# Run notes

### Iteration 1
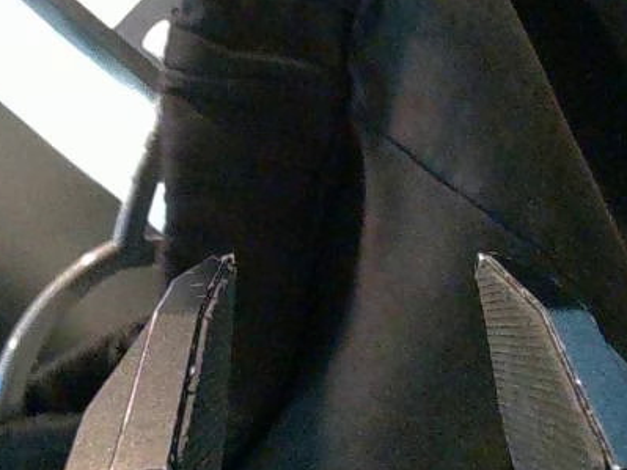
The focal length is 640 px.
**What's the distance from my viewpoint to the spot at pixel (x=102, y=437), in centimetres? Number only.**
7.4

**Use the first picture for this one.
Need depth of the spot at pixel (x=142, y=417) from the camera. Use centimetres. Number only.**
7.5

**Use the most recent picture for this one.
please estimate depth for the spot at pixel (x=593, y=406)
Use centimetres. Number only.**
7.6


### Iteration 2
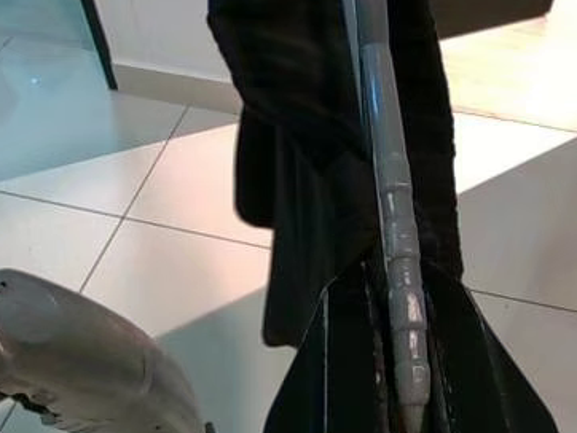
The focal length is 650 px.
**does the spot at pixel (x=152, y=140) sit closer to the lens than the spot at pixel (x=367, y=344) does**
No.

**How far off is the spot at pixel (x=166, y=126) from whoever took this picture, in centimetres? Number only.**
125.2


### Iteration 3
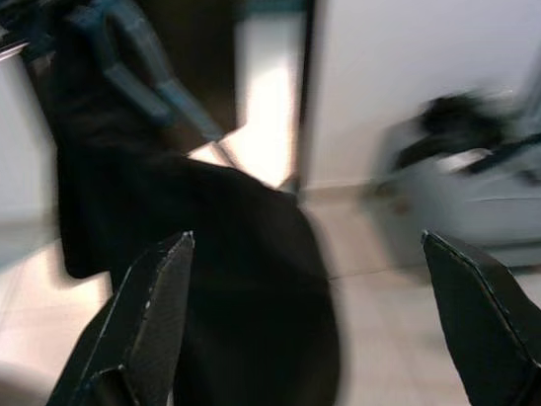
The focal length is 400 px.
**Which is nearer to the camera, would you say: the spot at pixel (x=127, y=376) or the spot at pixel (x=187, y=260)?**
spot at pixel (x=127, y=376)

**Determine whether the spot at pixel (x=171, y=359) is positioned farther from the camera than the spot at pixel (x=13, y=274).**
No.

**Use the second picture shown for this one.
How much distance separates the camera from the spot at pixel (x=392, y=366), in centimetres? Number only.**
7.6

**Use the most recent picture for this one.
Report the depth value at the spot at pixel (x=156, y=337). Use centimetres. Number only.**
8.0

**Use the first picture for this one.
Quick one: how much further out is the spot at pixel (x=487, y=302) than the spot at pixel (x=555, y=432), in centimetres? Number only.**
2.6

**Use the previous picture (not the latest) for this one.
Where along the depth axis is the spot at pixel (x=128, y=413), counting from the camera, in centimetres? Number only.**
54.6

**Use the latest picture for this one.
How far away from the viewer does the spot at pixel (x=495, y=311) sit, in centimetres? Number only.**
7.8

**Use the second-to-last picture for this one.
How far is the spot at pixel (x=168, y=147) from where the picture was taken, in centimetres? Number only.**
121.3

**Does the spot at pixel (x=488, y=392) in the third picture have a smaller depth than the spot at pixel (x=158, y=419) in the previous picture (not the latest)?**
Yes.

